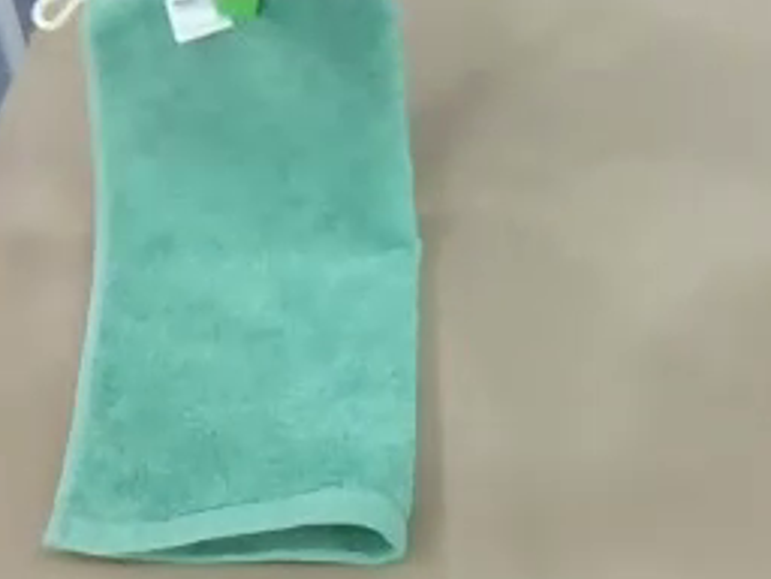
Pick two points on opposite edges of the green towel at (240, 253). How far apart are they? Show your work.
Physical span ≈ 17.4 cm
Edge pixels: (99, 250), (418, 258)
Span in the image = √((418 - 99)² + (258 - 250)²) = 319 px
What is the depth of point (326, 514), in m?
0.48
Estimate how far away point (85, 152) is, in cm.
64.7
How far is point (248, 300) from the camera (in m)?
0.56
